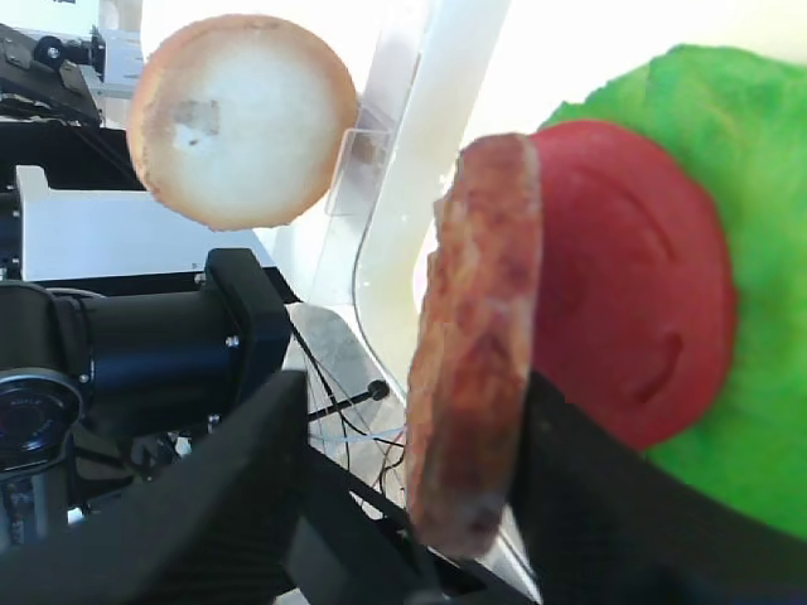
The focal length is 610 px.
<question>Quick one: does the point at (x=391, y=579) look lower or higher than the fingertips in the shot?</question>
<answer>lower</answer>
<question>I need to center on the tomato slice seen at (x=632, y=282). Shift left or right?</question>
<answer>right</answer>
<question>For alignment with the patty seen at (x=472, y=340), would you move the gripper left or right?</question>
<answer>right</answer>
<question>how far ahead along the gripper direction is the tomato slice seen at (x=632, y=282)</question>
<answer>about 1.1 inches</answer>
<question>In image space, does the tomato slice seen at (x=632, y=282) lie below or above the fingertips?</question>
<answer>above</answer>
